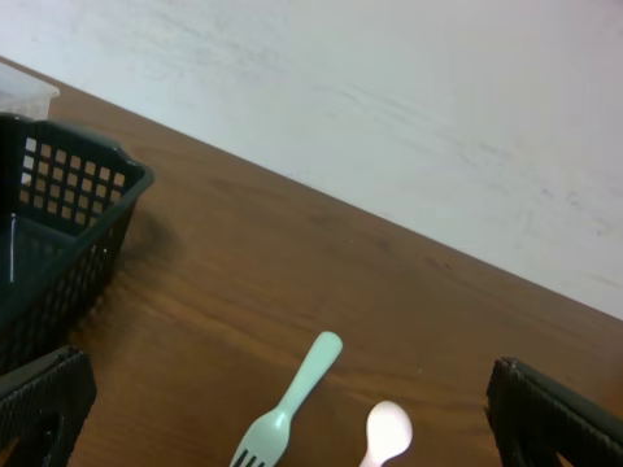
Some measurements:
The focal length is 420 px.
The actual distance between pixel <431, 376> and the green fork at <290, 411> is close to 15.2 cm.
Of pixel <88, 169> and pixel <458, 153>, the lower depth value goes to pixel <88, 169>.
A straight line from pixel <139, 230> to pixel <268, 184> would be 22.7 cm long.
